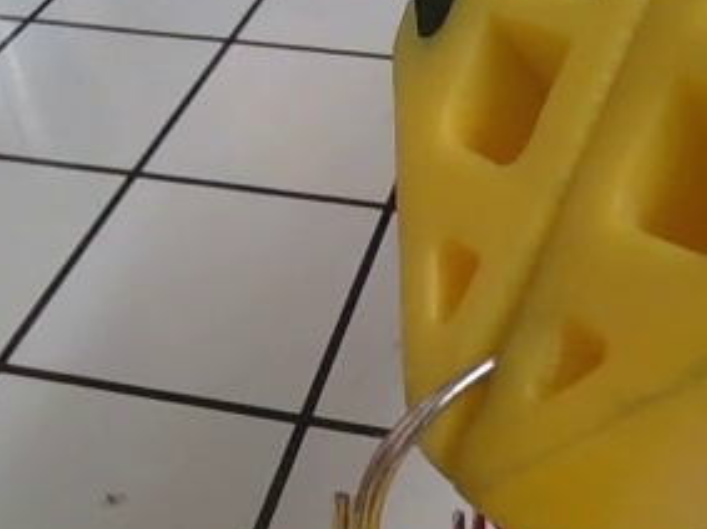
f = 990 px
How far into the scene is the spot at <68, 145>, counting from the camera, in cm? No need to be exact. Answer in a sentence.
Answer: From the lens, the spot at <68, 145> is about 40 centimetres away.
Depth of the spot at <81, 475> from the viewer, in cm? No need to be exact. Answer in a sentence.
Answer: From where the picture was taken, the spot at <81, 475> is about 28 centimetres away.
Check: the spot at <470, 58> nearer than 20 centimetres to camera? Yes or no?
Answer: Yes
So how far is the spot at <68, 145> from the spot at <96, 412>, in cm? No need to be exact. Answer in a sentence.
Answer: The distance separating the spot at <68, 145> and the spot at <96, 412> is roughly 14 centimetres.
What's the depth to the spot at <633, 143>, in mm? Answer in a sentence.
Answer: The range from the camera to the spot at <633, 143> is 63 millimetres.
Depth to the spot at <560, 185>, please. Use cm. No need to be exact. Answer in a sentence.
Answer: The spot at <560, 185> lies at roughly 7 centimetres from the camera.
